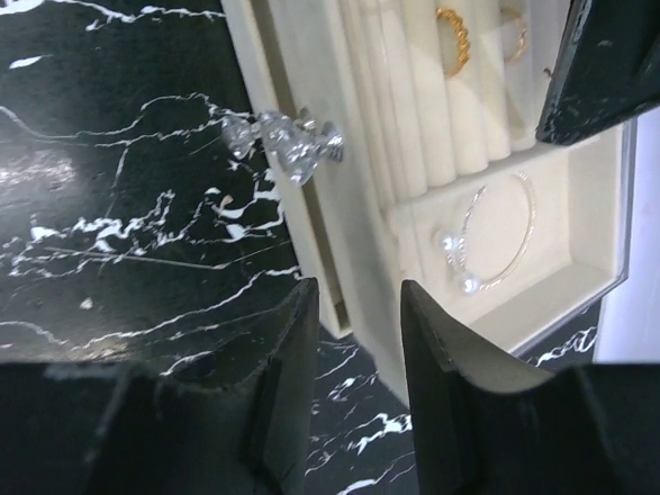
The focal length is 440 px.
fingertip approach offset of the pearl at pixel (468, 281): 3.1 cm.
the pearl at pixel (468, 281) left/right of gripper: Right.
